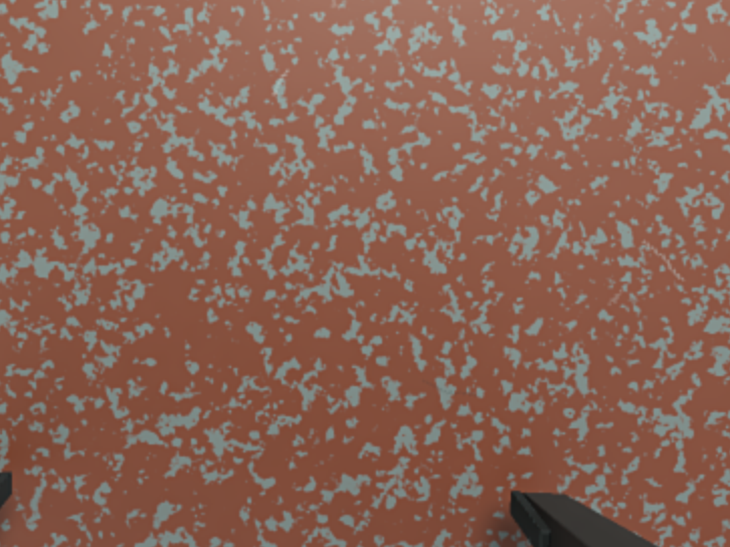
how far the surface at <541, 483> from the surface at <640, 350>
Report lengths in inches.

Approximately 1.1 in

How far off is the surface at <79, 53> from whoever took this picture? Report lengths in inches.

Approximately 5.5 in

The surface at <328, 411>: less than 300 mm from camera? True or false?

True

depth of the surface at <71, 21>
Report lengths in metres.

Approximately 0.140 m

